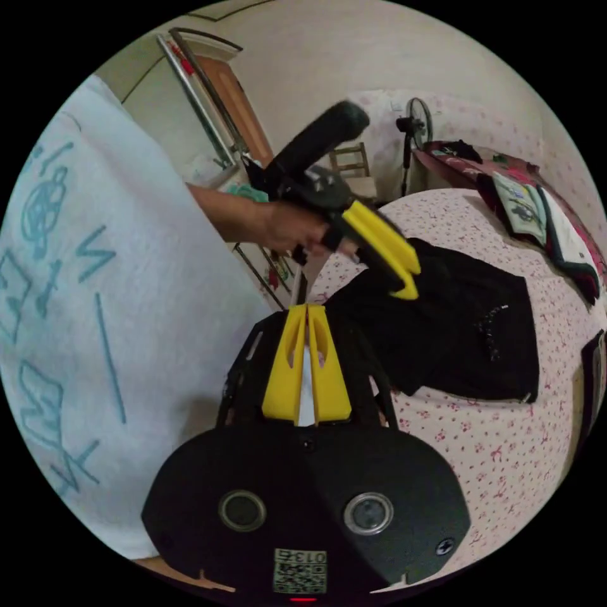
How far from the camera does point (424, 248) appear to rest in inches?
14.04
